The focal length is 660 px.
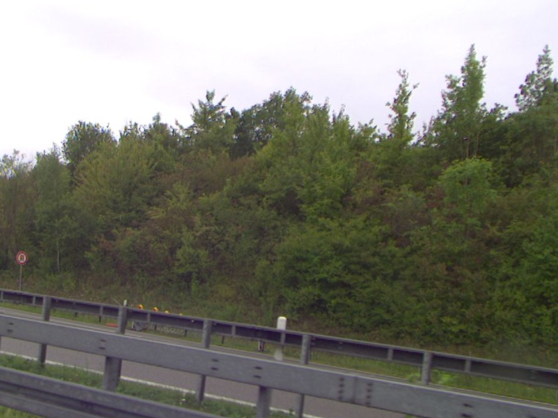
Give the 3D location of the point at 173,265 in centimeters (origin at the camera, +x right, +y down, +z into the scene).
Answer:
(-581, 293, 3597)

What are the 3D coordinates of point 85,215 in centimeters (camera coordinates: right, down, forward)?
(-1234, 28, 4126)

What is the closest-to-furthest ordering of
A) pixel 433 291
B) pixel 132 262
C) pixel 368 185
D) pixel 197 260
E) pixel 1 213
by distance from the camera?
pixel 433 291
pixel 368 185
pixel 197 260
pixel 132 262
pixel 1 213

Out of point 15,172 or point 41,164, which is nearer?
point 41,164

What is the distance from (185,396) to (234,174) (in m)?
34.1

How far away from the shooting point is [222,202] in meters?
37.3

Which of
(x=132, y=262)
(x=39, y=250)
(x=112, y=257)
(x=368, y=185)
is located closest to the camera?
(x=368, y=185)

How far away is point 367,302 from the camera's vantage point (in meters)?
29.8

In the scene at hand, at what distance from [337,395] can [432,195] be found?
32220 mm

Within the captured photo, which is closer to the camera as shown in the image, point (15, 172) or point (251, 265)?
point (251, 265)

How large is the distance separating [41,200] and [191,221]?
39.8 feet

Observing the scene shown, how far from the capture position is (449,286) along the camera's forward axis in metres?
27.4

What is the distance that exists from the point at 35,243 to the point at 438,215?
104 ft

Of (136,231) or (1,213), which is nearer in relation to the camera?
(136,231)

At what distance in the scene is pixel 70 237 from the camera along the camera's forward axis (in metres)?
40.1

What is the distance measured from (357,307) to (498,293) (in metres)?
5.60

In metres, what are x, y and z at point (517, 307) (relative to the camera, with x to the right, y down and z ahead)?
(8.76, 3.68, 26.66)

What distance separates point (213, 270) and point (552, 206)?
616 inches

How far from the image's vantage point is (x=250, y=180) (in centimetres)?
3899

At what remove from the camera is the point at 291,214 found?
122ft

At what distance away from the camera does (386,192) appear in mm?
34315

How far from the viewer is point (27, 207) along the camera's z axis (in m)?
48.9

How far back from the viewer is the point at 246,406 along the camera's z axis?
8.45 metres
